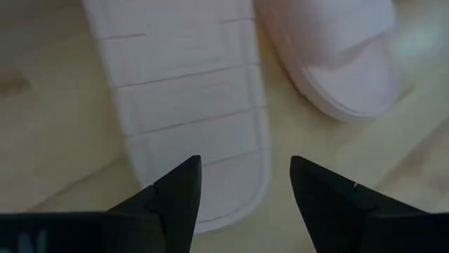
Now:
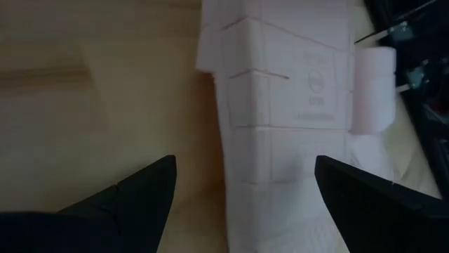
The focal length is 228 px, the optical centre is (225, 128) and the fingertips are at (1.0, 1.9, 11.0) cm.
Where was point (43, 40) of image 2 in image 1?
out of view
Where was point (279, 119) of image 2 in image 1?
[138, 77]
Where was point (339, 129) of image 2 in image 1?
[237, 66]
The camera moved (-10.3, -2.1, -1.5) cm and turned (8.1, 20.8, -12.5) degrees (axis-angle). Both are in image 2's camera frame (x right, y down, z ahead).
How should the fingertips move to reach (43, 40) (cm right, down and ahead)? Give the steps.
Same point in image 1: out of view, so can't triangulate
Depth by eye ~ 10.3 cm
Right of the camera ~ -8.4 cm
Down from the camera ~ -4.0 cm
Offset = (right, down, depth) - fingertips = (-8.4, -4.0, 10.3) - (1.0, 1.9, 11.0) = (-9.4, -5.9, -0.7) cm
Between the fingers? no
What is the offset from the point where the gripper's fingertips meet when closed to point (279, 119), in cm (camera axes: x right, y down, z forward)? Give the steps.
Same point in image 1: (138, 77)
Lens distortion: small
With the camera's turn undone = (138, 77) rotated by (-8.1, -20.8, 12.5) degrees = (42, 71)
Parallax in x = 42 - 279 = -237 px
Pixels from centre = 42 - 225 = -183 px
Depth = (focal length * move right - pixels from centre * move ahead) / parallax = (228 * (-10.3) - (-183) * (-1.5)) / (-237) = (-2348.4 - 274.5) / (-237) = -2622.9 / (-237) = 11.1 cm
Right of the camera = (x - centre x) * depth / focal length = (279 - 225) * 11.1 / 228 = 2.6 cm
Down from the camera = (y - centre y) * depth / focal length = (119 - 128) * 11.1 / 228 = -0.4 cm
Offset = (right, down, depth) - fingertips = (2.6, -0.4, 11.1) - (1.0, 1.9, 11.0) = (1.6, -2.3, 0.1) cm
Between the fingers? no
